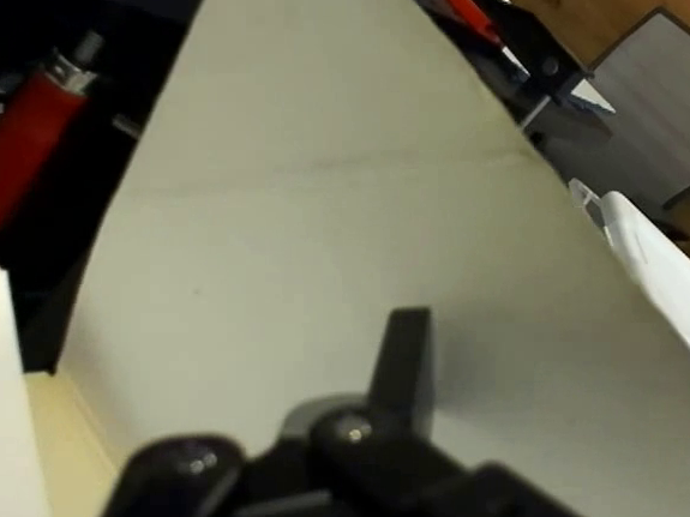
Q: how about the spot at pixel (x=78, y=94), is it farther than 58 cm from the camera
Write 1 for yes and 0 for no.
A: 0
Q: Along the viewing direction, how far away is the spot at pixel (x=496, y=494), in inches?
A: 3.7 in.
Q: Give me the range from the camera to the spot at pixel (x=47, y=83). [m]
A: Roughly 0.382 m from the viewpoint.
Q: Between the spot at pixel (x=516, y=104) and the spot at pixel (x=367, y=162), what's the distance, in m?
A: ~0.327 m
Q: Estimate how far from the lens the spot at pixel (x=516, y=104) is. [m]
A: I'd say 0.474 m.
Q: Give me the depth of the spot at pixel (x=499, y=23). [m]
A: I'd say 0.501 m.
